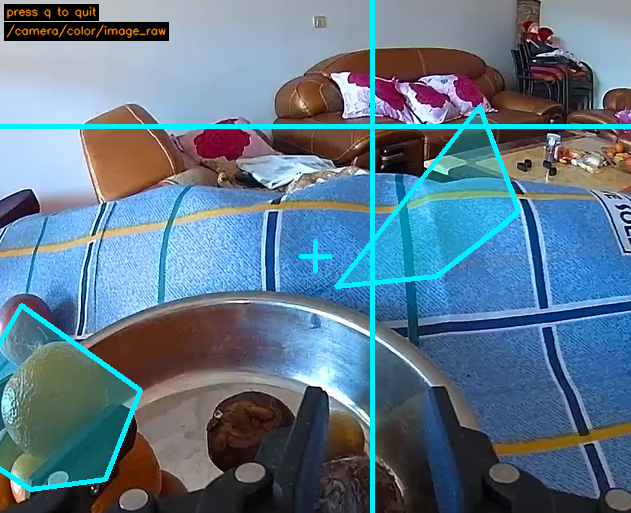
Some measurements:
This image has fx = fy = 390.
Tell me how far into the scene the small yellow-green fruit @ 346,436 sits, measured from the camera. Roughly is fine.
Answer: ~6 inches
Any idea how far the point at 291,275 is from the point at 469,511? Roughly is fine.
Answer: ~7 inches
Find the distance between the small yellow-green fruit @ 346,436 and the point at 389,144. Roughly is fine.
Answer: ~76 inches
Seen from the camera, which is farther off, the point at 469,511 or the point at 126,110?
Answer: the point at 126,110
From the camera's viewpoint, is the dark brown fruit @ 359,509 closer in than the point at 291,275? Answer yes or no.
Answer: yes
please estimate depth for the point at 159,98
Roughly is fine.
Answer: ~83 inches
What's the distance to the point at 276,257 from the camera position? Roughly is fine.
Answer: ~9 inches
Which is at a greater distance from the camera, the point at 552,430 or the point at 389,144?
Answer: the point at 389,144
